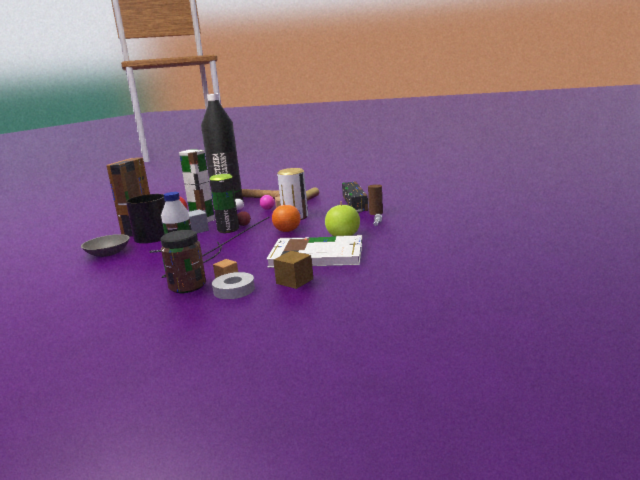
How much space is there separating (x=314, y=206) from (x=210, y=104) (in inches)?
15.62

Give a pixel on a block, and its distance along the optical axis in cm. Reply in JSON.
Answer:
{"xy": [225, 267], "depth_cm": 90.5}

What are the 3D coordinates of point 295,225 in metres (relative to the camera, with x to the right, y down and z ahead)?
(-0.056, -0.033, 1.155)

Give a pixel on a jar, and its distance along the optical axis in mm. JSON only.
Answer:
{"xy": [183, 261], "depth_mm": 860}

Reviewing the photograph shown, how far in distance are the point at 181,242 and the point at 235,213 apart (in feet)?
1.173

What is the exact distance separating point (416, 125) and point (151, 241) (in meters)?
2.111

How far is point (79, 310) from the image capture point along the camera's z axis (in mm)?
851

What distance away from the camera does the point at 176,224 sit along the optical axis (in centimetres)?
101.9

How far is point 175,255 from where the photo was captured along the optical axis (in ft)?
2.805

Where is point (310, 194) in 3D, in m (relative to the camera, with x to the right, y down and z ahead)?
(-0.027, -0.129, 1.435)

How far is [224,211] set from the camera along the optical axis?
1.184 meters

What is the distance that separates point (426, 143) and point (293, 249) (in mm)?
1444

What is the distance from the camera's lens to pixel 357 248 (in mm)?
978

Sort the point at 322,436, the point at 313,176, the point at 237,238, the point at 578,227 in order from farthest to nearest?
the point at 313,176 → the point at 237,238 → the point at 578,227 → the point at 322,436

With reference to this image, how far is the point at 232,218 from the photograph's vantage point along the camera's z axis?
1.196 m

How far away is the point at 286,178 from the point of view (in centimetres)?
121.9

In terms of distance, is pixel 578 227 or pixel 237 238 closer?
pixel 578 227

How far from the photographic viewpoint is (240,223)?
123.9cm

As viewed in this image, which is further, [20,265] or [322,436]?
[20,265]
